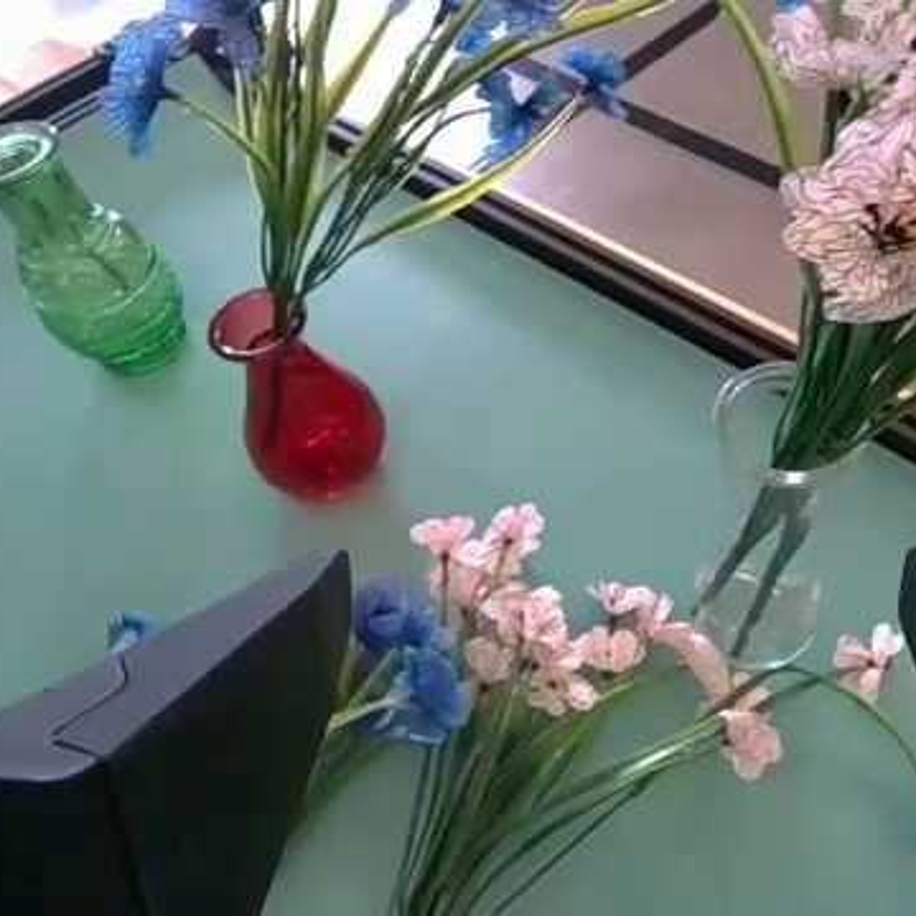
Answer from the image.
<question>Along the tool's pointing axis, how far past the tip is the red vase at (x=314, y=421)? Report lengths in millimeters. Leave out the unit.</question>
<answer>273</answer>
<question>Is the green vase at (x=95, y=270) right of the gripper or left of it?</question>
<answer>left</answer>
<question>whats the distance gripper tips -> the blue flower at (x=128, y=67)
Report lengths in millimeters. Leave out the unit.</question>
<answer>211</answer>
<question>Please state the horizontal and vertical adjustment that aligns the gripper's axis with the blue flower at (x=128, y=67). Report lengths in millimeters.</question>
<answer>left: 130, up: 75</answer>
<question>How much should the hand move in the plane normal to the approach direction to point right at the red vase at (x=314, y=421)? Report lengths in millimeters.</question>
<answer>left: 130, down: 68</answer>
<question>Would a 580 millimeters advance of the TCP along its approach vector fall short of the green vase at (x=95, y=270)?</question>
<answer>No.</answer>
